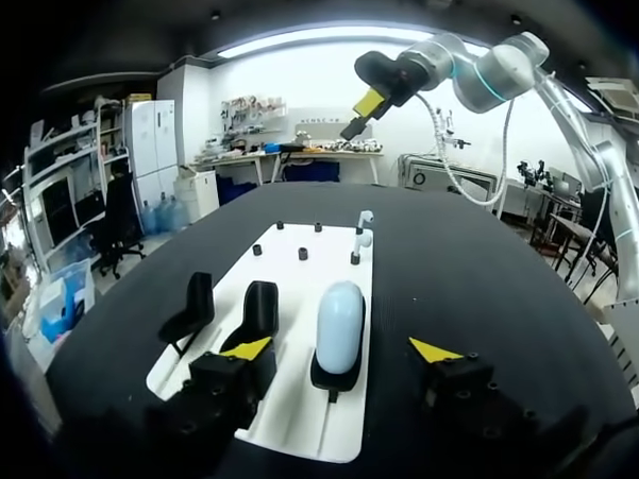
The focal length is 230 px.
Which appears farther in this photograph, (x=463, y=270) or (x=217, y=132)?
(x=217, y=132)

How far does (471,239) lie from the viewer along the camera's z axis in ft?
1.060

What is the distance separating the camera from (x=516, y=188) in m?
2.330

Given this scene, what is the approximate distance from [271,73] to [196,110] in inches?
52.34

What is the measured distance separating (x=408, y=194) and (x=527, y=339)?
499 mm

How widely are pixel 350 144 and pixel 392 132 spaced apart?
24.36 inches

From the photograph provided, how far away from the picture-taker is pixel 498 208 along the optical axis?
90.64 inches

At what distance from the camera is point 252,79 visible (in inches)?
107.91

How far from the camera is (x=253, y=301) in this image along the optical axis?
0.149 metres

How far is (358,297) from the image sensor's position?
115 mm

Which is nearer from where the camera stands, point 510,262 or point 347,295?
point 347,295

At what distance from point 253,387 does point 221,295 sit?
150 mm

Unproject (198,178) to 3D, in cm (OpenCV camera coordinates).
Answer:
(-144.5, -73.4, 232.1)

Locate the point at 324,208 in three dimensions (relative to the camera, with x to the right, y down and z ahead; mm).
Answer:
(10, -63, 459)

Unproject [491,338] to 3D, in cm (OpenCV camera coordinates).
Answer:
(15.2, 8.6, 14.1)

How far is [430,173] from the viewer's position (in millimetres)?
2444

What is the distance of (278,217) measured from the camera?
423mm

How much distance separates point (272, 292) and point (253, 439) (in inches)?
3.97

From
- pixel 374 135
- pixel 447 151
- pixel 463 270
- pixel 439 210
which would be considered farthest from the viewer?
pixel 374 135

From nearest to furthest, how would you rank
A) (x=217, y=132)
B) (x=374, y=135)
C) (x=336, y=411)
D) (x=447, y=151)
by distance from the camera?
(x=336, y=411)
(x=447, y=151)
(x=374, y=135)
(x=217, y=132)

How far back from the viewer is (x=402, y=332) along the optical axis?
16.5 cm

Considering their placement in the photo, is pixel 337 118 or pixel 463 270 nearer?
pixel 463 270

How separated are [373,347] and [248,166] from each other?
3.338 metres
